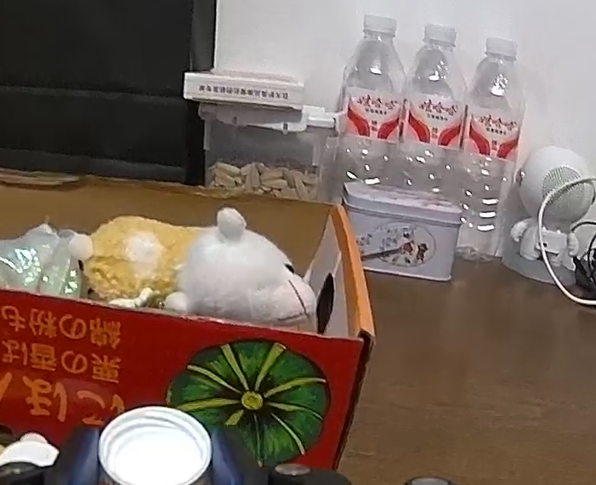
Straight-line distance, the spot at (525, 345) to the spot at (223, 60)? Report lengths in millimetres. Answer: 414 millimetres
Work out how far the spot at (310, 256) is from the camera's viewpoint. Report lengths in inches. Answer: 17.5 inches
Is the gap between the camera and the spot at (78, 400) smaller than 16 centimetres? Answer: nope
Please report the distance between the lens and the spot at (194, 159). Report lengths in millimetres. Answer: 558 millimetres
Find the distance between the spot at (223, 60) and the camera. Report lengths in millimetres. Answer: 647 millimetres
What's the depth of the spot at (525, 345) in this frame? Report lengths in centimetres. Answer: 43.4 centimetres
